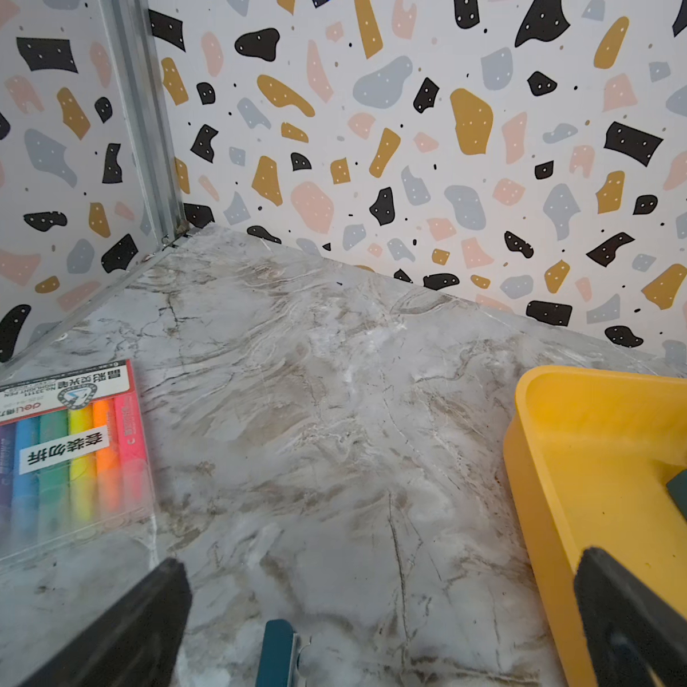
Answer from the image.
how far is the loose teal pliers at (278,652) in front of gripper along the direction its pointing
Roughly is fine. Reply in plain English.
Measured along the approach axis, the fingertips are short of the loose teal pliers at (278,652) by 50 millimeters.

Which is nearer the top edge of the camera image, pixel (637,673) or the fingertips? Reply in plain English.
The fingertips are closer to the top edge than pixel (637,673).

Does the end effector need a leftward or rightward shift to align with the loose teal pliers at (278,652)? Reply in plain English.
With the gripper as reference, the loose teal pliers at (278,652) sits to the left.

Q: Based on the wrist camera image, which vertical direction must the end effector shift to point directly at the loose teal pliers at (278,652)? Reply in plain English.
As shown by the wrist cam, the gripper reaches the loose teal pliers at (278,652) in aim by moving down.

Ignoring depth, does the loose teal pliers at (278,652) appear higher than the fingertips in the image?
No.

